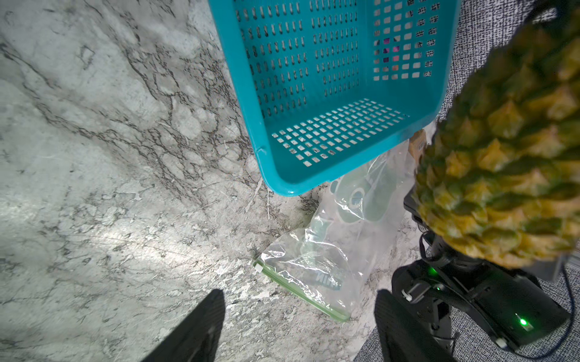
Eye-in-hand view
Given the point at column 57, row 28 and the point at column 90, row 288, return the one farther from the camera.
Farther: the point at column 90, row 288
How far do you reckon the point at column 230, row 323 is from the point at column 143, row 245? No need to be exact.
Around 20cm.
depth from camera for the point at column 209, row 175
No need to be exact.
The depth is 24cm.
